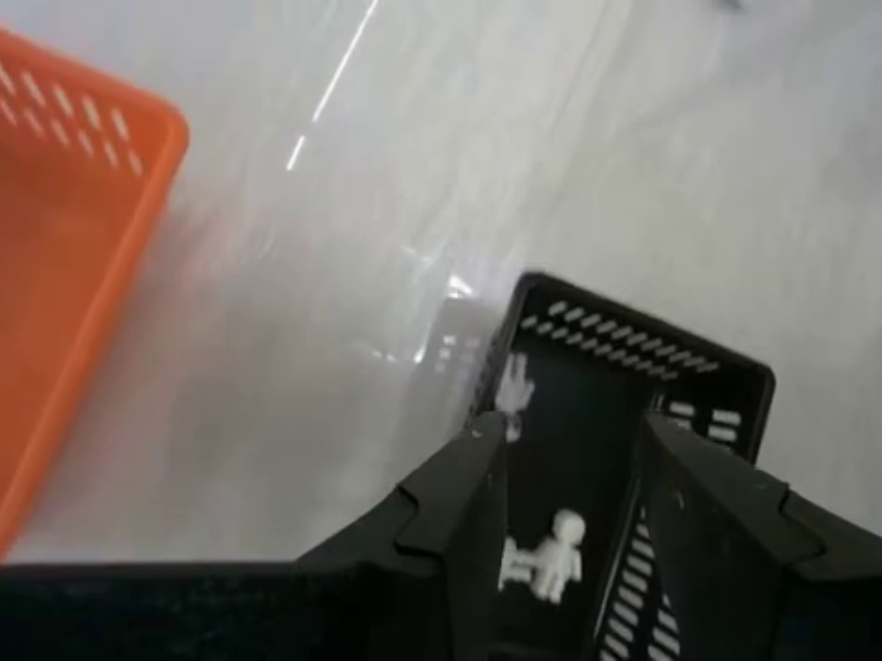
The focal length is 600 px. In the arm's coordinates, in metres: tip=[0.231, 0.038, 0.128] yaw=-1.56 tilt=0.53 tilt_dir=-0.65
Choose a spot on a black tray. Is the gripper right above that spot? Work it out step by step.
Black tray: at (701, 368)
Where the gripper would land: (431, 403)
Offset right in the picture ≈ 0.100 m
Offset up in the picture ≈ 0.015 m
Picture right, in the arm's axes = (cos(yaw), sin(yaw)) = (cos(-1.56), sin(-1.56)) = (0.011, -1.000)
Picture up, in the arm's axes = (-sin(yaw), cos(yaw)) = (1.000, 0.011)
Move = offset right × picture right + offset up × picture up = 0.100 × (0.011, -1.000) + 0.015 × (1.000, 0.011) = (0.016, -0.100) m
New position = tip + move = (0.231, 0.038) + (0.016, -0.100) = (0.247, -0.062) m
Distance to move = √(0.016² + (-0.100)²) = 0.101 m
Lined up (within 0.02 m)? 0.101 ≥ 0.02, so no
